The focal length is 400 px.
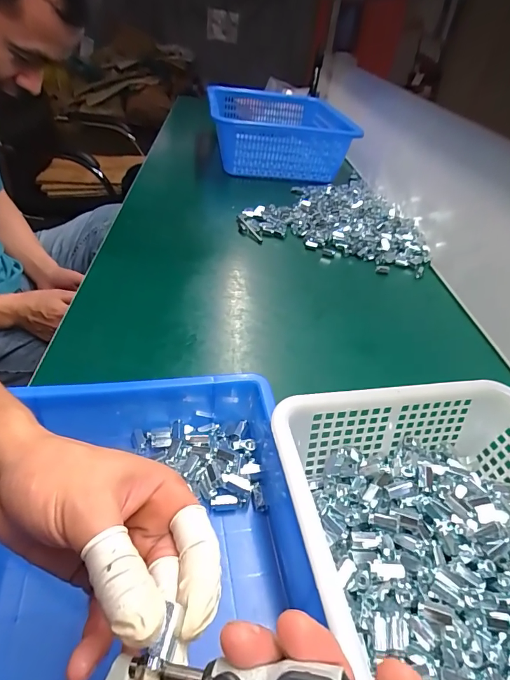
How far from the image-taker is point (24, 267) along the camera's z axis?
0.817 meters

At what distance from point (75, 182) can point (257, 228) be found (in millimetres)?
1142

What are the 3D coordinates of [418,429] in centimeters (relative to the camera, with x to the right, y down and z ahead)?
(15.0, 8.2, 36.6)

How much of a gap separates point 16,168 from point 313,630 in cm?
170.1

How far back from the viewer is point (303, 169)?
0.981 meters

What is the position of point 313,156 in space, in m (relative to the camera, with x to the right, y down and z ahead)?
(0.138, -0.437, 0.948)

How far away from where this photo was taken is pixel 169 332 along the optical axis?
1.662ft

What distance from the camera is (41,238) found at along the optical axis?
0.885 meters

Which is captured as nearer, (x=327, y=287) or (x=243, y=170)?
(x=327, y=287)

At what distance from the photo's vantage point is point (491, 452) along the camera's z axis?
1.207ft

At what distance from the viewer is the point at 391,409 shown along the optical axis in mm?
345

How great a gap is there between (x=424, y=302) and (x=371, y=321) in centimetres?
12.0

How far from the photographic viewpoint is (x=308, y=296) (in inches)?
23.62

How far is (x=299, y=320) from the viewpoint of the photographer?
552 millimetres

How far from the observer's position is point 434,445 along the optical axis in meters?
0.379

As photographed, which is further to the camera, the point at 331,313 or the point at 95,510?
the point at 331,313

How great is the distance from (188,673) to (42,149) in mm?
1596

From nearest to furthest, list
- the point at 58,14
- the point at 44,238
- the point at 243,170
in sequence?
the point at 58,14
the point at 44,238
the point at 243,170

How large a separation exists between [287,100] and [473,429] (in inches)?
46.14

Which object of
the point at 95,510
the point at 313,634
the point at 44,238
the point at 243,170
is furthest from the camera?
the point at 243,170

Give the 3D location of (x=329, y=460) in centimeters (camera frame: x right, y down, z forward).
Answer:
(6.7, 10.7, 35.6)

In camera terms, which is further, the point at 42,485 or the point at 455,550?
the point at 455,550

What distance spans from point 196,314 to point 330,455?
272 millimetres
